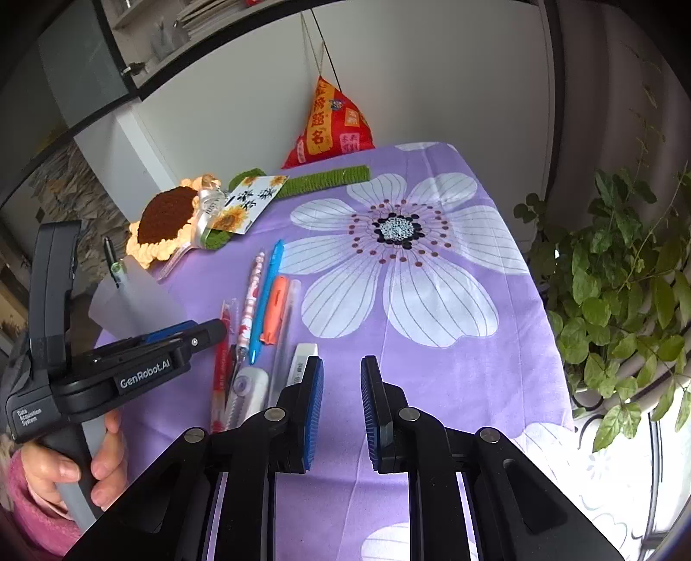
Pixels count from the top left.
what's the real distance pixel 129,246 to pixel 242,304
Approx. 299 mm
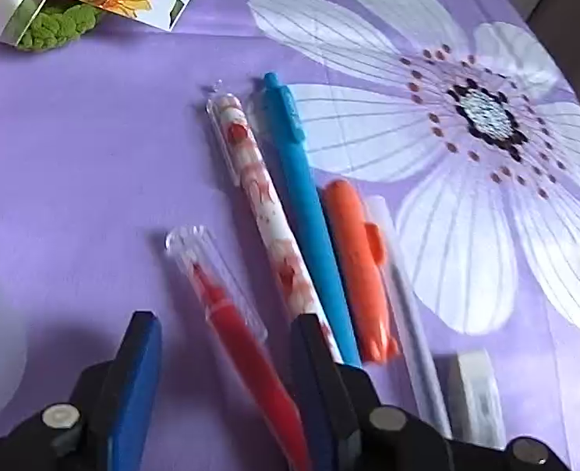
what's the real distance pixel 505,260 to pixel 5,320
Approx. 193 mm
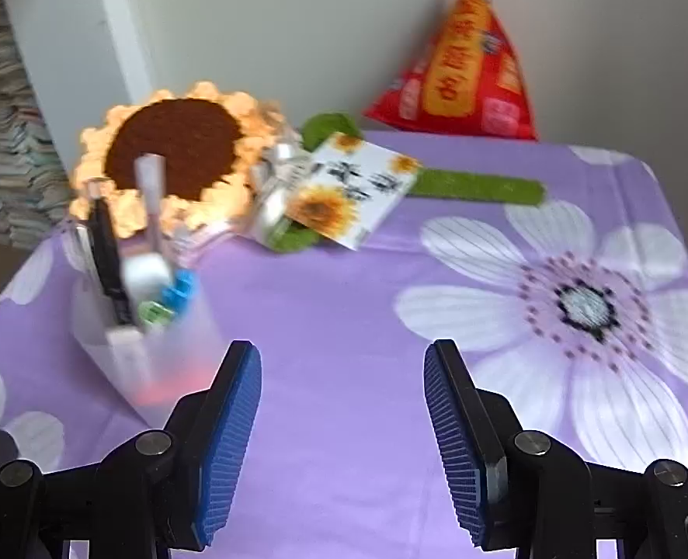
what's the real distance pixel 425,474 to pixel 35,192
Approx. 1175 mm
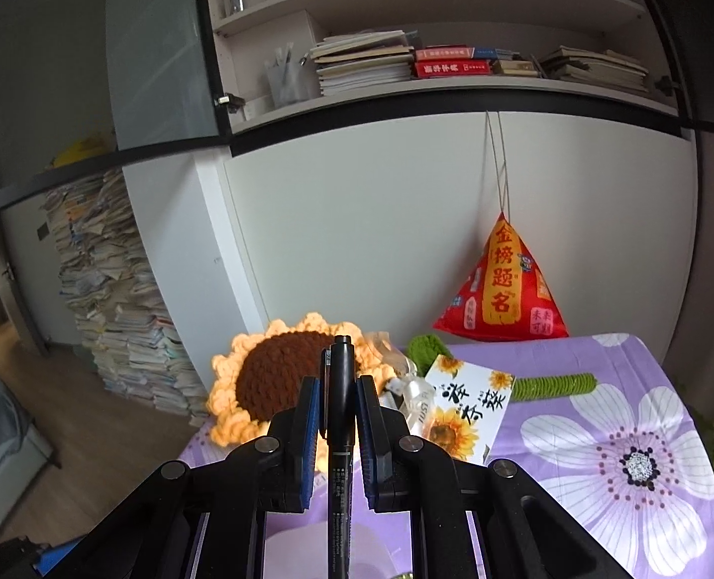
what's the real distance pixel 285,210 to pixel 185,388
Approx. 763 mm
